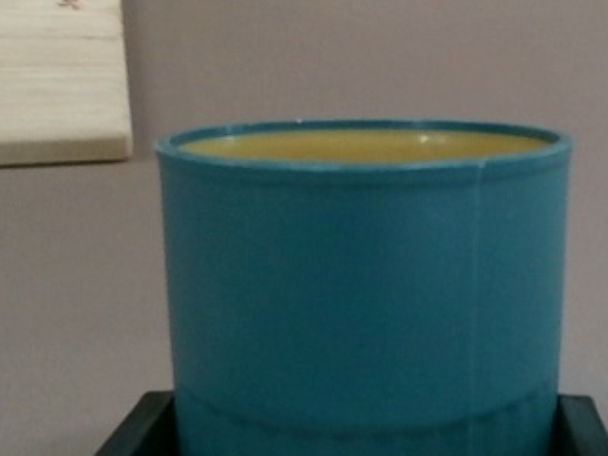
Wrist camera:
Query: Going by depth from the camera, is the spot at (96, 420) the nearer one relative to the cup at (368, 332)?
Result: No.
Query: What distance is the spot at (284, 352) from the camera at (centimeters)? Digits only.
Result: 12.0
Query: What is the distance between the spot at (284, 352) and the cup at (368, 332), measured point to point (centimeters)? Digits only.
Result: 1.4
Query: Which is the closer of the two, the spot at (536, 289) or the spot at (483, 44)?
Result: spot at (536, 289)
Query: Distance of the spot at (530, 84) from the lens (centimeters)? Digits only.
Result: 41.8
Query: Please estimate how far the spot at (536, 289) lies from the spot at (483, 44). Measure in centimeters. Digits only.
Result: 33.9
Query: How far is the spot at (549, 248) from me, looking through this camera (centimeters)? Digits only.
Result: 12.7
